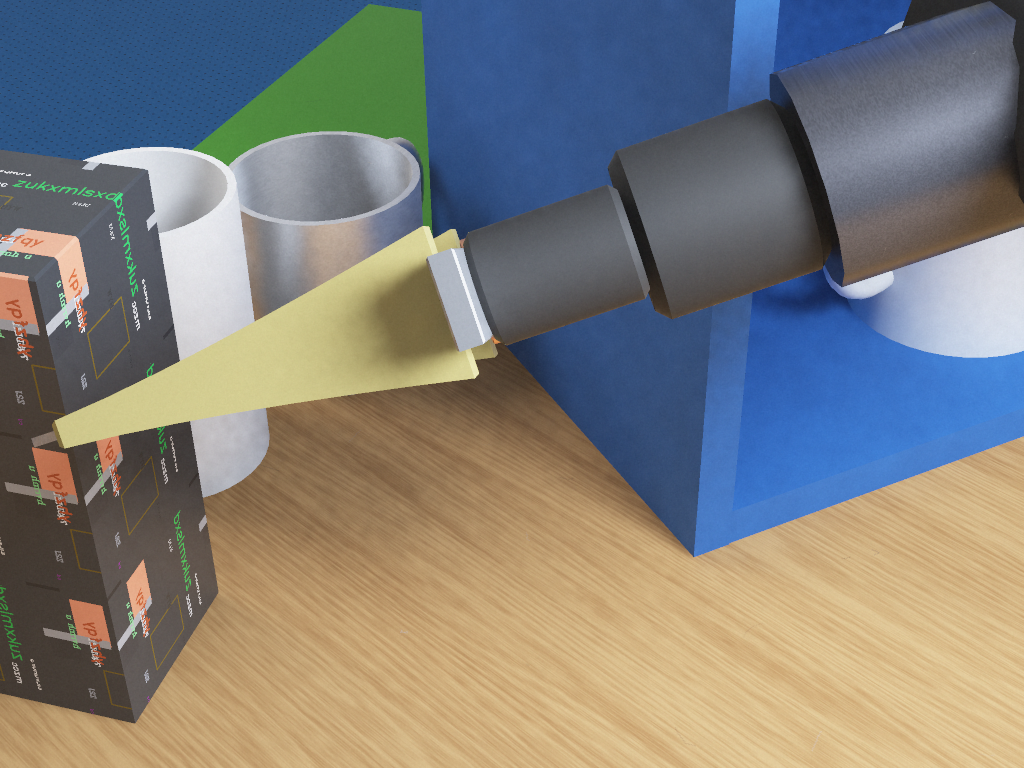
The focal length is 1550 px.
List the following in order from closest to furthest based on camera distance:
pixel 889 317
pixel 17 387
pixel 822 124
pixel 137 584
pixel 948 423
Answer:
pixel 822 124 < pixel 17 387 < pixel 137 584 < pixel 948 423 < pixel 889 317

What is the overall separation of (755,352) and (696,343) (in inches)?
5.04

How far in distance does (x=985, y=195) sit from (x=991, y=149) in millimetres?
10

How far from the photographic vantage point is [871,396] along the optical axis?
1.971 ft

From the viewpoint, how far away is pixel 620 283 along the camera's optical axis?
0.32 metres

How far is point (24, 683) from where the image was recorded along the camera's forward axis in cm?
49.4

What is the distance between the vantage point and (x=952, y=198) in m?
0.33

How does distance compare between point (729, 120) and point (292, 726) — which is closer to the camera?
point (729, 120)

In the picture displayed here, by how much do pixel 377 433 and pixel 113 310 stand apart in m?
0.19

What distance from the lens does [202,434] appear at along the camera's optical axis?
565mm

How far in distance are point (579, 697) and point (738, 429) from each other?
4.13 inches

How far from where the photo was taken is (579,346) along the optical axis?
1.933 ft

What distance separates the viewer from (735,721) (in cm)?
48.8

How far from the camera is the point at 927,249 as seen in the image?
34.1 cm

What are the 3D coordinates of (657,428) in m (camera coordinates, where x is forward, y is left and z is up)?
(0.547, -0.051, -0.016)

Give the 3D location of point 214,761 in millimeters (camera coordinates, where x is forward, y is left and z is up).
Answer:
(477, 92, -116)

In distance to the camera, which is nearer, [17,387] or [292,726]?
[17,387]

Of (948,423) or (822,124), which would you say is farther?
(948,423)

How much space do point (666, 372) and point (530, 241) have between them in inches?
8.48

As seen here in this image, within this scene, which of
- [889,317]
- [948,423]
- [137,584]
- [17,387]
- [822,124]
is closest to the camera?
[822,124]

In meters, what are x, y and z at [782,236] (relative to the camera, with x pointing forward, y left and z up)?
(0.335, -0.058, 0.032)

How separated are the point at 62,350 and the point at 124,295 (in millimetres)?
34

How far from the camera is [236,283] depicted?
1.803 feet
